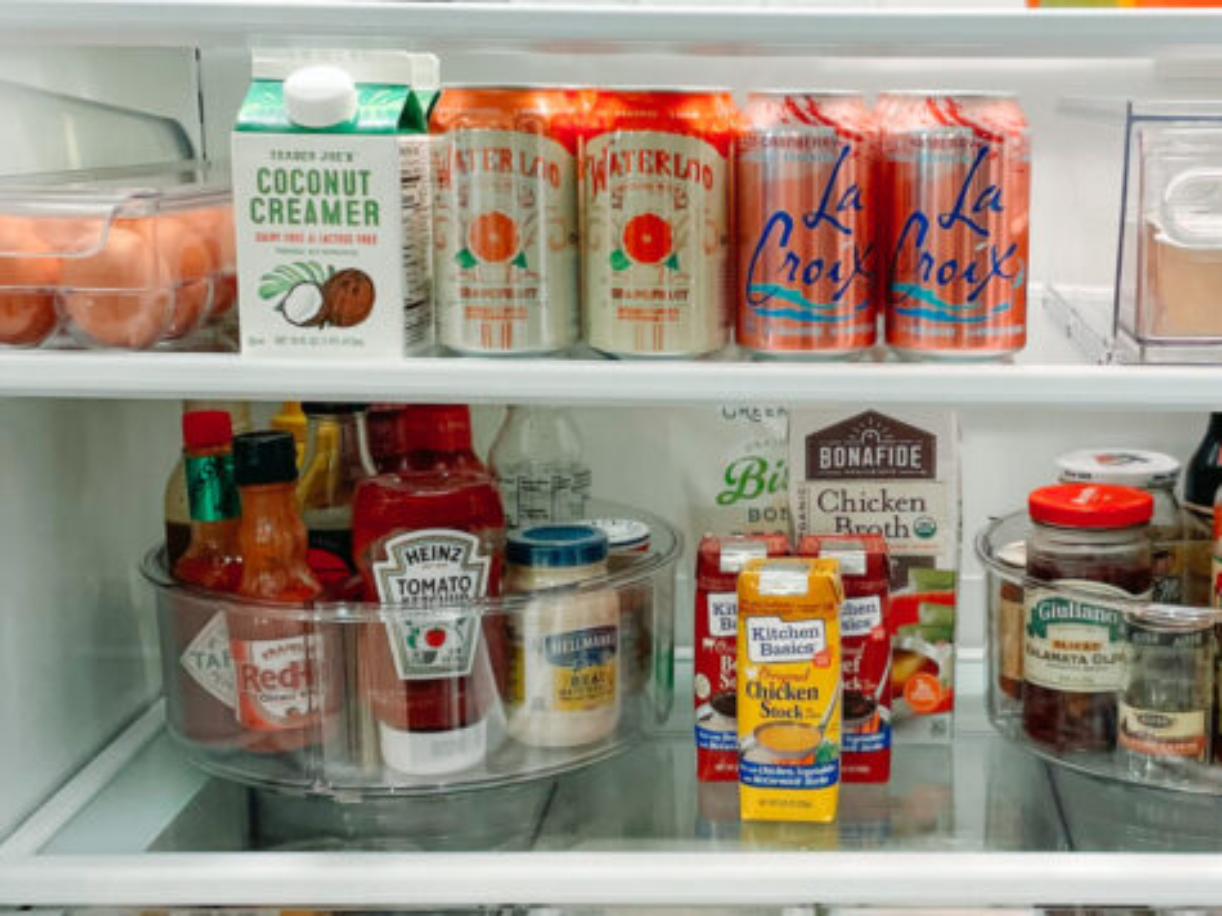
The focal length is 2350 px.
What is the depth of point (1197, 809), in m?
1.233
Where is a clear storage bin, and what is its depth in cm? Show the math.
Position in the image: (394, 708)
Edges: (163, 698), (670, 667)
Apparent span = √((670 - 163)² + (698 - 667)²) = 508 px
True span ≈ 25.6 cm
Depth = focal length · true span / apparent span = 2350 · 25.6 / 508 = 118.4 cm
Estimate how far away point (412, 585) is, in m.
1.166
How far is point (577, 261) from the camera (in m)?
1.145
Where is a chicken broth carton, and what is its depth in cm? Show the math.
Position in the image: (911, 528)
Edges: (855, 410), (948, 732)
Apparent span = √((948 - 855)² + (732 - 410)²) = 335 px
True span ≈ 18.5 cm
Depth = focal length · true span / apparent span = 2350 · 18.5 / 335 = 129.8 cm
